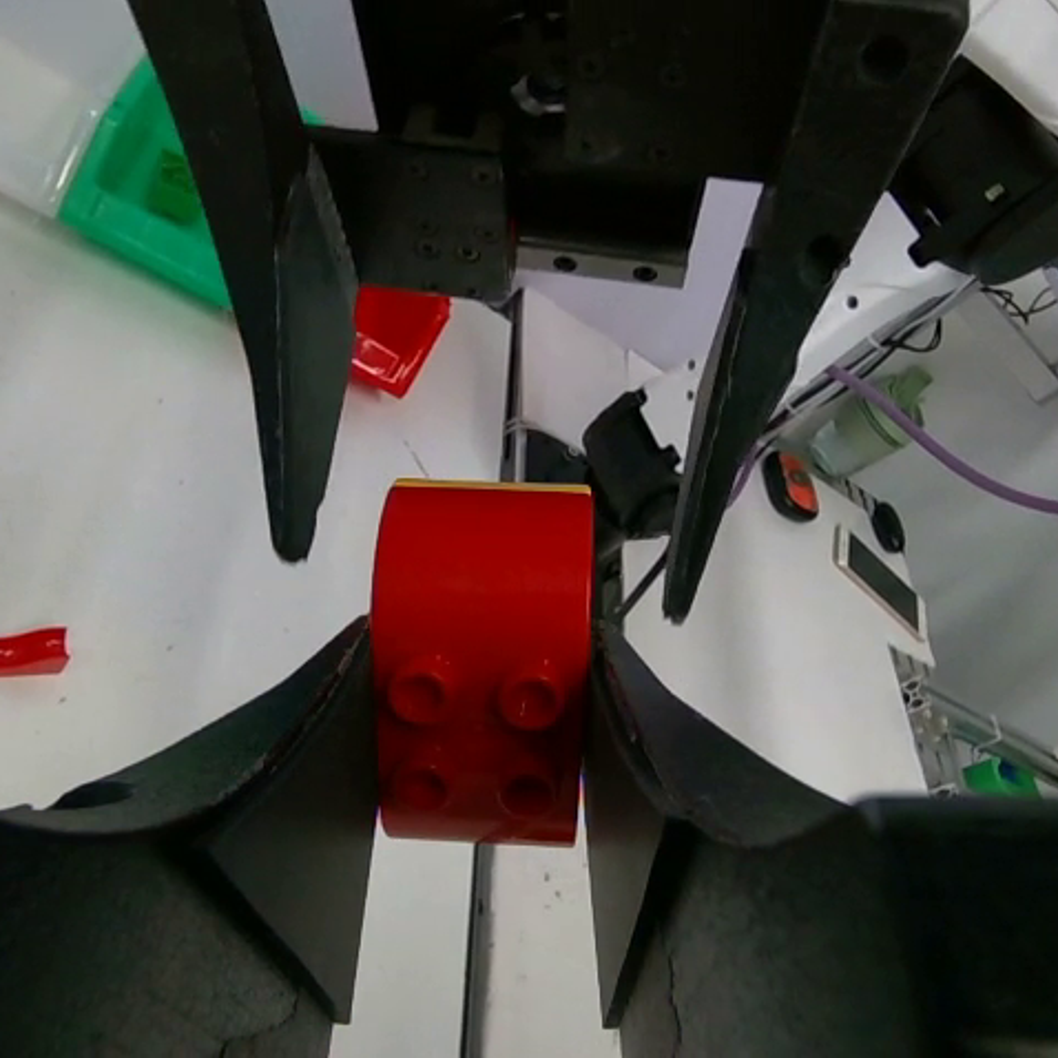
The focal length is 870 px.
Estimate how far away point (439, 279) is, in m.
0.215
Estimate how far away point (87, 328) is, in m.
0.519
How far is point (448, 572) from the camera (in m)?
0.126
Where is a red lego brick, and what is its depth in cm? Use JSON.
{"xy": [483, 572], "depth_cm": 12.5}
